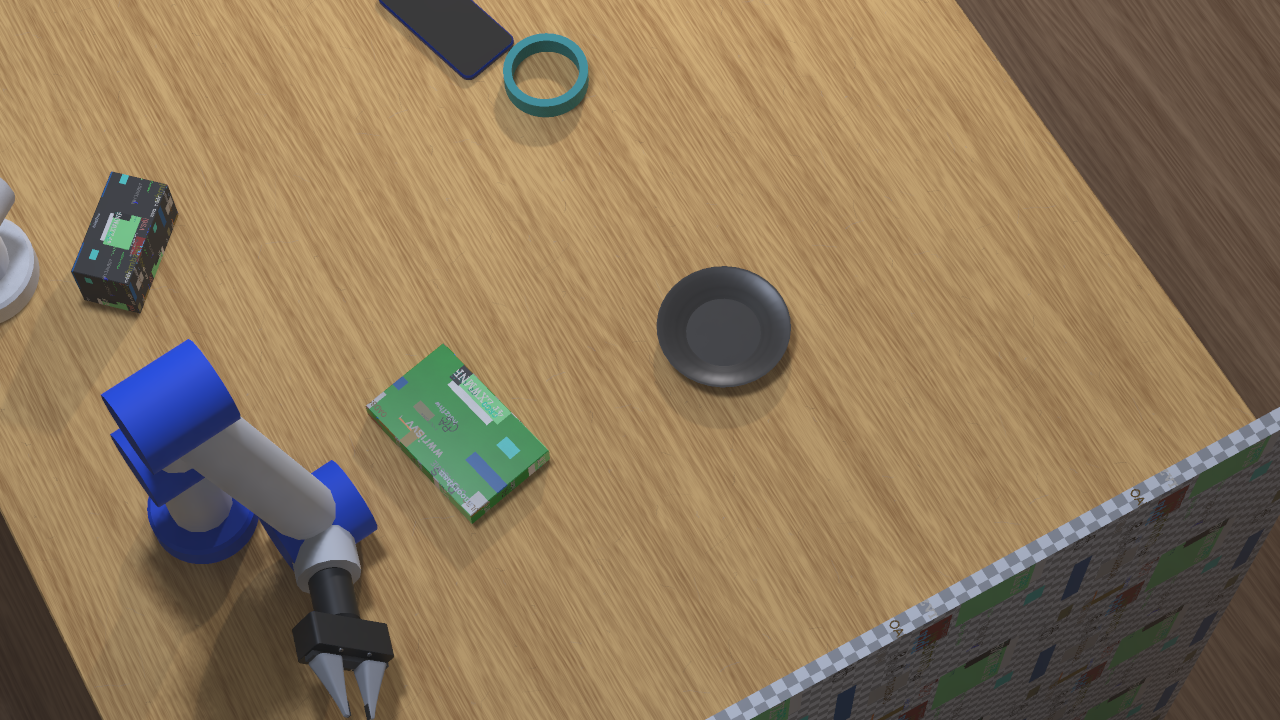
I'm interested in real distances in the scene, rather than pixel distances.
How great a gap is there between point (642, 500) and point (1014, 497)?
0.387 metres

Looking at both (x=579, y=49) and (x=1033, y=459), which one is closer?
(x=1033, y=459)

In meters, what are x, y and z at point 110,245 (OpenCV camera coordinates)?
(-0.563, -0.122, 2.777)

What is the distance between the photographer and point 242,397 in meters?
2.778

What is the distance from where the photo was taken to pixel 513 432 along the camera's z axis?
273.0 centimetres

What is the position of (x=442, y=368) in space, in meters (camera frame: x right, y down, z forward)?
(-0.209, 0.009, 2.762)

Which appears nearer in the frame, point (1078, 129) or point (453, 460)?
point (453, 460)

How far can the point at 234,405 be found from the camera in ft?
7.626

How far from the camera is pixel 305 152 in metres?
2.902

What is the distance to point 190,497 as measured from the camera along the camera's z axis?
8.503 ft

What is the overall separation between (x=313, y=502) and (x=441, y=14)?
2.191ft

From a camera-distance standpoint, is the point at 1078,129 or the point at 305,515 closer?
the point at 305,515

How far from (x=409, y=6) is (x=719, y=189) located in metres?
0.421

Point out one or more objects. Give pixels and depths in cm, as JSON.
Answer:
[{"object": "box", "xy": [458, 433], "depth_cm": 273.0}]

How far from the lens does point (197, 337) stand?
2.808 meters

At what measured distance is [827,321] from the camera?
2805 millimetres

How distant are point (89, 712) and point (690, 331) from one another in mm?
1221

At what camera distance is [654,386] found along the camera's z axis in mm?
2776
